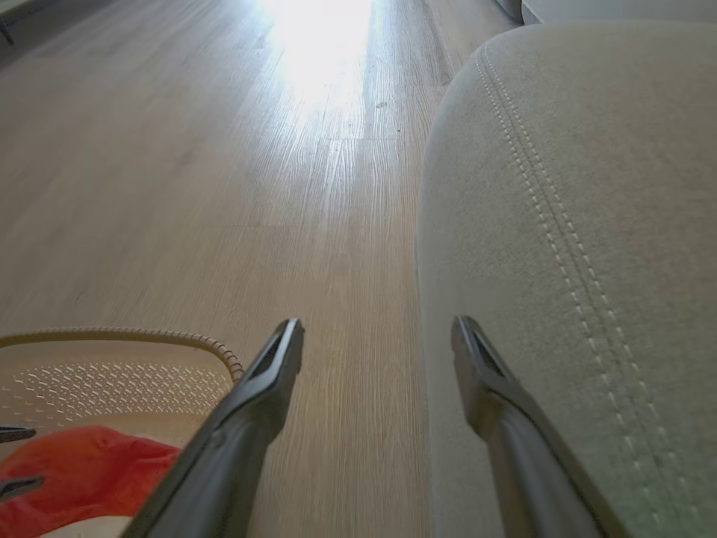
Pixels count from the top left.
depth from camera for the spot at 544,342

Around 15.6 cm.

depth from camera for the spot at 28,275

Around 61.5 cm.

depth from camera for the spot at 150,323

Around 53.5 cm.

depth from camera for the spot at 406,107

Around 94.9 cm.

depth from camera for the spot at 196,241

Around 64.6 cm.

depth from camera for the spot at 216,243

Around 64.2 cm.

